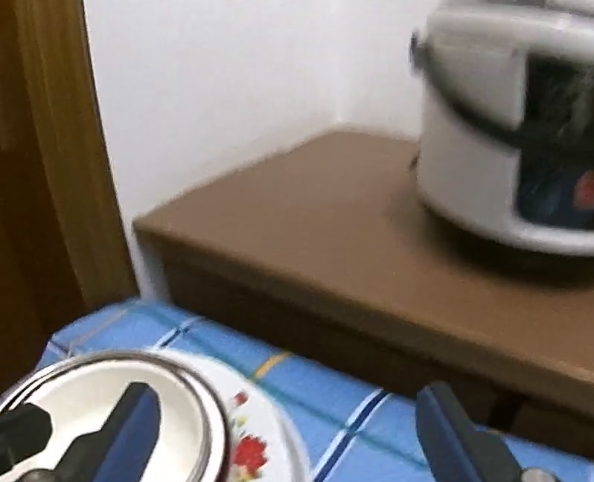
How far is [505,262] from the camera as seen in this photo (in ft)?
1.122

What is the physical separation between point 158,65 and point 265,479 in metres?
0.362

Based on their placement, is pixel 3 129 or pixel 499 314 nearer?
pixel 499 314

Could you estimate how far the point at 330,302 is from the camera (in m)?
0.330

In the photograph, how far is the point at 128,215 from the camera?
42.2 centimetres

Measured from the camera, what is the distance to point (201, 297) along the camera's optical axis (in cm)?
42.2

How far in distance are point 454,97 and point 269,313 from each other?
0.727 feet

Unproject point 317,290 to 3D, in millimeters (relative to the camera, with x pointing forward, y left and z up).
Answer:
(336, -15, -37)

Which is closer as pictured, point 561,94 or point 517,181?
point 561,94

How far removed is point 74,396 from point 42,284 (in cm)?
30.6

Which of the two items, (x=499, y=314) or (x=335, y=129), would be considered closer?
(x=499, y=314)

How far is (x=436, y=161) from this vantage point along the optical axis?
33.9 centimetres

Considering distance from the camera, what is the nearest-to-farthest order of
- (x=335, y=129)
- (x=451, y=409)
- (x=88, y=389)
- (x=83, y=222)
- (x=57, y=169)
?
(x=451, y=409) → (x=88, y=389) → (x=57, y=169) → (x=83, y=222) → (x=335, y=129)

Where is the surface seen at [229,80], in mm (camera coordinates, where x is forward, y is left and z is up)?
(482, 74, 179)

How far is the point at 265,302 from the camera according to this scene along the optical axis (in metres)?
0.370

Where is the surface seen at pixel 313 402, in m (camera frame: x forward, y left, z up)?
(0.296, -0.011, -0.109)

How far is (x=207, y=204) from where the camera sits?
1.519 feet

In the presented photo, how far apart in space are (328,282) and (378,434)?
4.72 inches

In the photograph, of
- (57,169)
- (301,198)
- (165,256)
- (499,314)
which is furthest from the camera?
(301,198)

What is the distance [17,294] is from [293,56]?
0.487 metres

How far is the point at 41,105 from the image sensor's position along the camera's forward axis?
307mm

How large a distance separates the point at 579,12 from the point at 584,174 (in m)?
0.119

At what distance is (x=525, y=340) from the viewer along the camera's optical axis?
0.277 m
